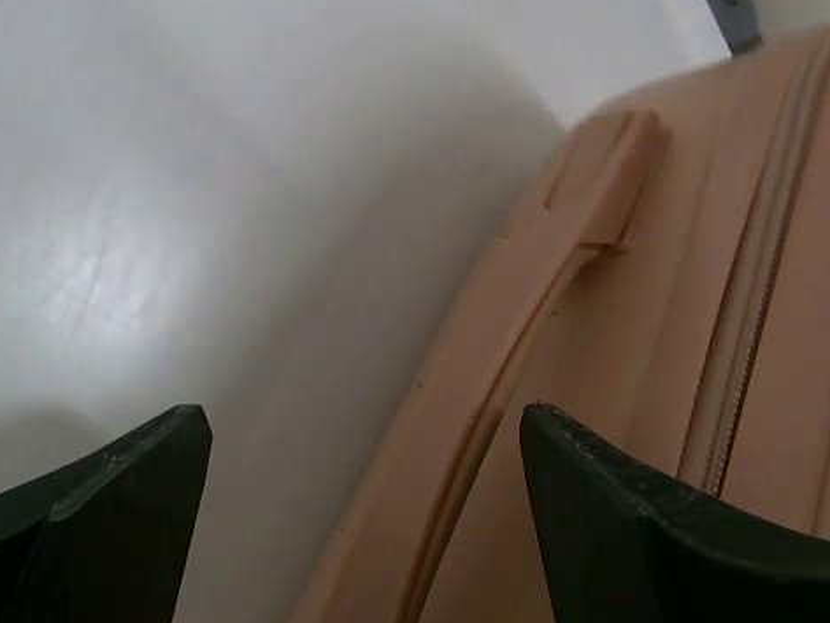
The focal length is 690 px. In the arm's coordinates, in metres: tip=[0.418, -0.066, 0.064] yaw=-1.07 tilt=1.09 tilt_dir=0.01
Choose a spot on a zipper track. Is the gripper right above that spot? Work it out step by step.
Zipper track: pixel (736, 341)
Going straight down, the gripper lands at: (228, 401)
Gap right in the image ≈ 0.065 m
Gap up in the image ≈ 0.016 m
Image right, in the arm's axes = (cos(yaw), sin(yaw)) = (cos(-1.07), sin(-1.07)) = (0.480, -0.877)
Image up, in the arm's axes = (-sin(yaw), cos(yaw)) = (0.877, 0.480)
Move = gap right × image right + gap up × image up = 0.065 × (0.480, -0.877) + 0.016 × (0.877, 0.480) = (0.045, -0.049) m
Goal = tip + move = (0.418, -0.066) + (0.045, -0.049) = (0.463, -0.115) m
Length of the move = √(0.045² + (-0.049)²) = 0.067 m
Lined up (within 0.02 m)? 0.067 ≥ 0.02, so no
